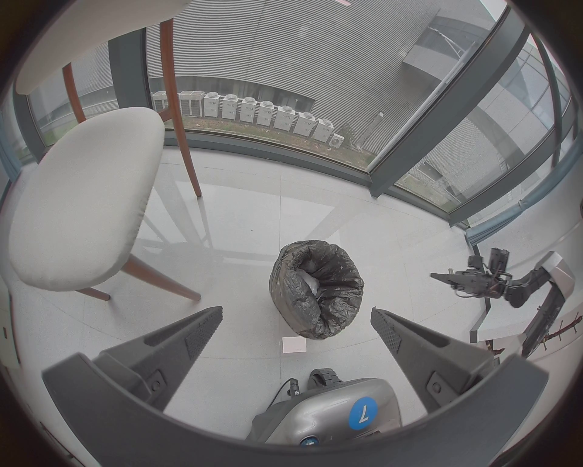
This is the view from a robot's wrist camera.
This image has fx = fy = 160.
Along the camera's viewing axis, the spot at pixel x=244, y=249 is 0.57 m out.
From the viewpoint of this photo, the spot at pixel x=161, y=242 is 0.47 m away.
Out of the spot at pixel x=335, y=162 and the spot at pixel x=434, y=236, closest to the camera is the spot at pixel x=335, y=162.
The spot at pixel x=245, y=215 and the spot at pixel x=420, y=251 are 1.20 m apart.
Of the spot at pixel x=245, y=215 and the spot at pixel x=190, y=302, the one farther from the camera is the spot at pixel x=245, y=215.
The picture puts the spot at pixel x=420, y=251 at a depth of 0.96 m.
